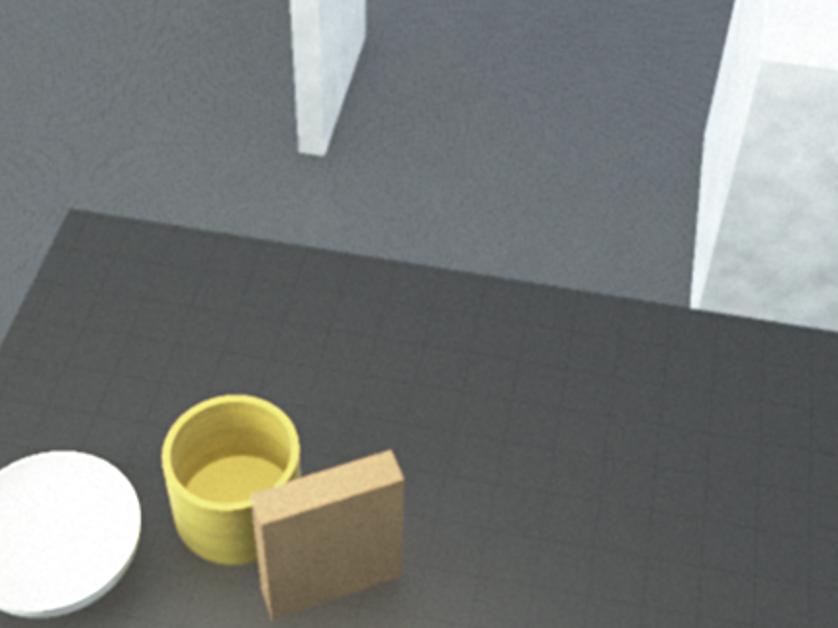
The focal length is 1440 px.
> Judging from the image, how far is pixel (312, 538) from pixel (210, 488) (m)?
0.17 meters
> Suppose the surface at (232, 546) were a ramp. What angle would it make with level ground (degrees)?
89 deg
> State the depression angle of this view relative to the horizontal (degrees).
51 deg
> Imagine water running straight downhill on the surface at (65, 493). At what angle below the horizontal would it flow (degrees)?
33 deg
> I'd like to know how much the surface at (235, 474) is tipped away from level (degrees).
0 deg
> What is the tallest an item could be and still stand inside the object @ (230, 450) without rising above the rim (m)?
0.08 meters
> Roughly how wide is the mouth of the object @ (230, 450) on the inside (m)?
0.09 meters
